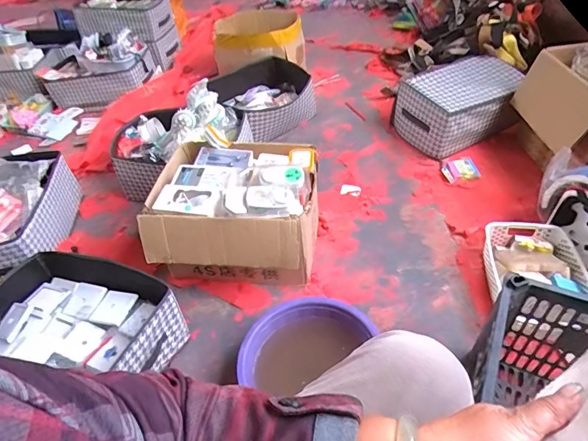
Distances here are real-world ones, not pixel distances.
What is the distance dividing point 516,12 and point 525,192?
799 mm

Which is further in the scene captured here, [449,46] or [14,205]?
[449,46]

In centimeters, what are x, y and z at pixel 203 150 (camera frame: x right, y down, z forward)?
(-23.8, -18.2, 104.0)

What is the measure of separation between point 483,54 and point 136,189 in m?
1.405

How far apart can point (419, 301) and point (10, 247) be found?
1099 millimetres

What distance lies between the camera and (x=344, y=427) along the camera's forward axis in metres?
0.278

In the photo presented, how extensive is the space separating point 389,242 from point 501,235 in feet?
0.954

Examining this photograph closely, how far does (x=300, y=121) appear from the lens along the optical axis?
165.9 cm

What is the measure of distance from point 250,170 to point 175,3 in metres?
1.833

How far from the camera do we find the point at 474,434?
10.53 inches

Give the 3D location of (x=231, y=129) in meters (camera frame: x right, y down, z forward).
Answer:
(-0.214, -0.312, 1.365)

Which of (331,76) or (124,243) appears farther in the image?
(331,76)

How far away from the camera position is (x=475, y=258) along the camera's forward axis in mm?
1094

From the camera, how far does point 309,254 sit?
1034mm

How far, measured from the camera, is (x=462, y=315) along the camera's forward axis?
0.962m

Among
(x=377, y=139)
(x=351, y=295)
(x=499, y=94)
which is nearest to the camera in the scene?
(x=351, y=295)

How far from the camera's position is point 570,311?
697 mm

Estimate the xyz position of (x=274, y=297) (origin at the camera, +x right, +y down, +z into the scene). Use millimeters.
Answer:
(-52, 205, 1063)

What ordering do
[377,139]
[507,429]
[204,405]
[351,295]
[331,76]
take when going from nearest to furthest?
[507,429] → [204,405] → [351,295] → [377,139] → [331,76]

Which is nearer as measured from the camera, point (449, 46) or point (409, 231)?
point (409, 231)

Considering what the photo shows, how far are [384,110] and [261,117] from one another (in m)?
0.576

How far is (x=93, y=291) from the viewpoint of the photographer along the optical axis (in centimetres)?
100.4

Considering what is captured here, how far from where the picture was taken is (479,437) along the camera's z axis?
265 mm
